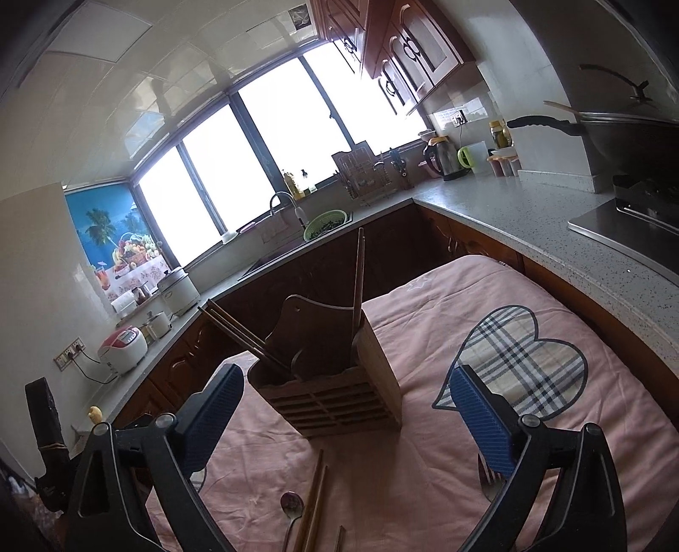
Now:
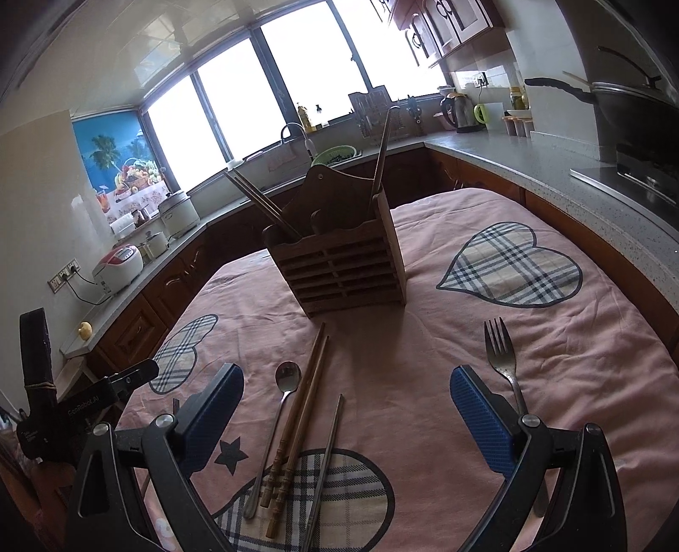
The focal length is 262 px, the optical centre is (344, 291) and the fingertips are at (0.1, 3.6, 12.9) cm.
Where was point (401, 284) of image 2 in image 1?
[394, 411]
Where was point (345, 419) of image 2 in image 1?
[346, 547]
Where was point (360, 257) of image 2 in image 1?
[348, 398]
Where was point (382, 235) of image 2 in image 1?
[366, 380]
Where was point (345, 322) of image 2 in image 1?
[342, 449]
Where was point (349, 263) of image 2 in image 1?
[338, 403]
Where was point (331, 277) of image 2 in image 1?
[322, 413]
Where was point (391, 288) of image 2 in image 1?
[384, 418]
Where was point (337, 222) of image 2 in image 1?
[321, 359]
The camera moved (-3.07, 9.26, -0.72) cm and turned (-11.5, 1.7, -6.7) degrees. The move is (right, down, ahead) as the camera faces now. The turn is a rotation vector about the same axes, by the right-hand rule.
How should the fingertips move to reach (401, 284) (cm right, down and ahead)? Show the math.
In image 1: (394, 411)
Lens distortion: too large to triangulate
Depth ≈ 29.3 cm
Right of the camera = (x - centre x) × depth / focal length = (401 - 344) × 29.3 / 262 = 6.4 cm
Down from the camera = (y - centre y) × depth / focal length = (284 - 291) × 29.3 / 262 = -0.8 cm
Offset = (right, down, depth) - fingertips = (6.4, -0.8, 29.3) - (0.1, 3.6, 12.9) = (6.3, -4.4, 16.4) cm
Between the fingers? no
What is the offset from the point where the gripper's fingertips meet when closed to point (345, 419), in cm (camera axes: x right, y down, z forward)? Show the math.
In image 1: (346, 547)
Lens distortion: too large to triangulate
Depth ≈ 20.7 cm
Right of the camera ≈ 0.1 cm
Down from the camera ≈ 11.1 cm
Offset = (right, down, depth) - fingertips = (0.1, 11.1, 20.7) - (0.1, 3.6, 12.9) = (0.0, 7.5, 7.8) cm
Between the fingers? no
